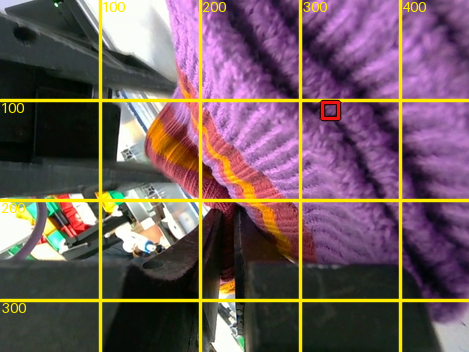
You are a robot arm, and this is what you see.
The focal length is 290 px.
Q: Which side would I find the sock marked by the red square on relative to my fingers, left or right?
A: Right.
